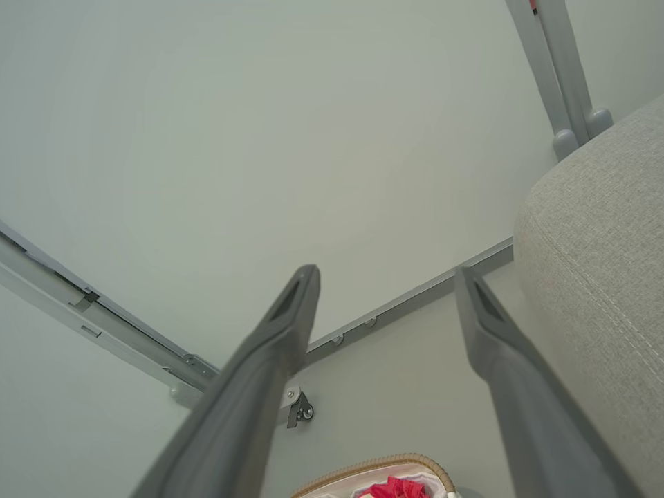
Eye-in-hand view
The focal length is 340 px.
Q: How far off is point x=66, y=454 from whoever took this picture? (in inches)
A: 22.6 in
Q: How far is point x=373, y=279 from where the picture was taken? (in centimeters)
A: 74.1 cm
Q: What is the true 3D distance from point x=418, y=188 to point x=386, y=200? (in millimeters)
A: 65 mm
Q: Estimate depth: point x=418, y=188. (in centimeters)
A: 62.0 cm
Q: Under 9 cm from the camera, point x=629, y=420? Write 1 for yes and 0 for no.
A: 0
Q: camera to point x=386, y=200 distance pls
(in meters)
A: 0.637 m
